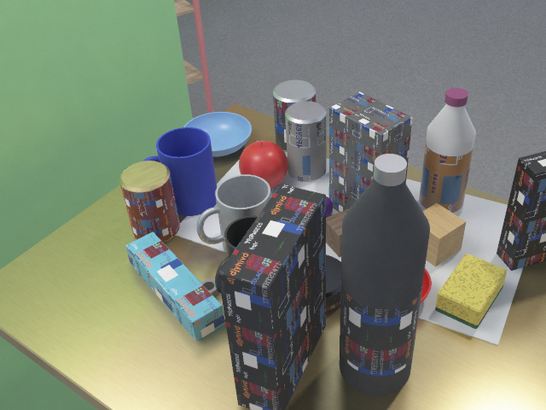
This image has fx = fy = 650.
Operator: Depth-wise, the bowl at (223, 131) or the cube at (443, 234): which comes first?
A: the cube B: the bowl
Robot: A
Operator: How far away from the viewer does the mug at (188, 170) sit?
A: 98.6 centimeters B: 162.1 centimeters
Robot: A
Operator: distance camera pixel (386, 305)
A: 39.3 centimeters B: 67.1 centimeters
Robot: B
